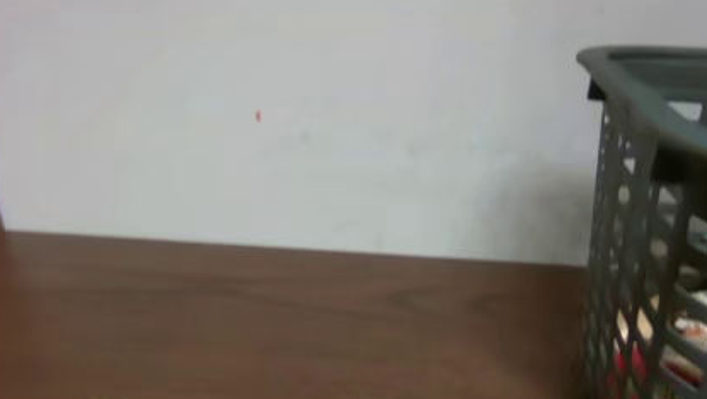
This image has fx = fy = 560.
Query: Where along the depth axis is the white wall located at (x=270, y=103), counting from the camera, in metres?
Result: 0.639 metres
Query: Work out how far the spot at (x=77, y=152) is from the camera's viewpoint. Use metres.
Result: 0.693 metres
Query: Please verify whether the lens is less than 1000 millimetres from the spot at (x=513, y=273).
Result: yes
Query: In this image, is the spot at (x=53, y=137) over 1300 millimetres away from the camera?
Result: no
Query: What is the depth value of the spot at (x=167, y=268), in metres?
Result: 0.651 metres
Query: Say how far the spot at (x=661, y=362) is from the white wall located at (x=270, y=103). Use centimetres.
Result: 49.2 centimetres
